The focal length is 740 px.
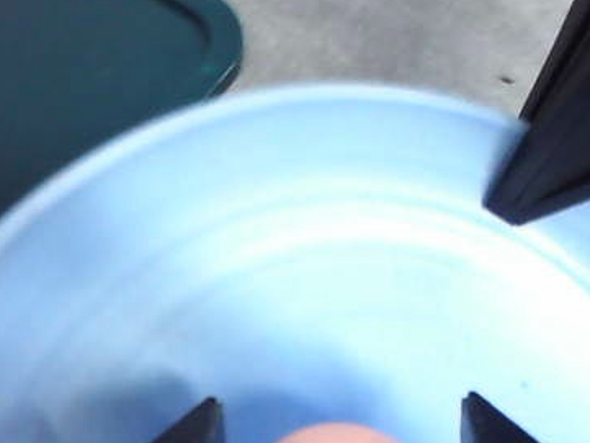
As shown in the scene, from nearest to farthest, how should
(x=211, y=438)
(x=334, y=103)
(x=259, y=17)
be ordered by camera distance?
(x=211, y=438) → (x=334, y=103) → (x=259, y=17)

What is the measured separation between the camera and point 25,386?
0.533 feet

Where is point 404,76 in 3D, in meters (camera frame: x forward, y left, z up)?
(0.290, -0.043, 0.057)

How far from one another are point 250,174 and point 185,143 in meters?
0.018

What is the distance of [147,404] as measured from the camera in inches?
6.92

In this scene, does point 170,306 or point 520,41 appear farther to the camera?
point 520,41

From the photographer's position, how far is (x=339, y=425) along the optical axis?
0.112 m

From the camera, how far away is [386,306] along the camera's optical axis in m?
0.190

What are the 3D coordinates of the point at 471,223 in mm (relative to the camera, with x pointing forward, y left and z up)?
(191, -46, 0)

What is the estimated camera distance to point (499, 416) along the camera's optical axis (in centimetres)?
11.4

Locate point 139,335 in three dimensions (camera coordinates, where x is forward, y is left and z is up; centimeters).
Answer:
(17.7, 3.6, -2.7)

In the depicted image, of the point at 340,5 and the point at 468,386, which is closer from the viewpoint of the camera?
the point at 468,386

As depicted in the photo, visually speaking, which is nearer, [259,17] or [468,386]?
[468,386]

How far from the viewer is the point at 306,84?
282 millimetres

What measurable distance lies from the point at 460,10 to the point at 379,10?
3.5 cm

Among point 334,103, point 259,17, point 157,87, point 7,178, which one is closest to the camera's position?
point 334,103

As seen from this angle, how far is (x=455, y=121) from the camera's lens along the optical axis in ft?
0.571

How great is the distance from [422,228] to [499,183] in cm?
2.4

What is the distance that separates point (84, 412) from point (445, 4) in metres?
0.222

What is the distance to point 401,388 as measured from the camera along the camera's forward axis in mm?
183

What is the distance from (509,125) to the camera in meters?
0.171

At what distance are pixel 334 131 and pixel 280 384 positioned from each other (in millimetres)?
63

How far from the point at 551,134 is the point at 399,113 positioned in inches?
1.43
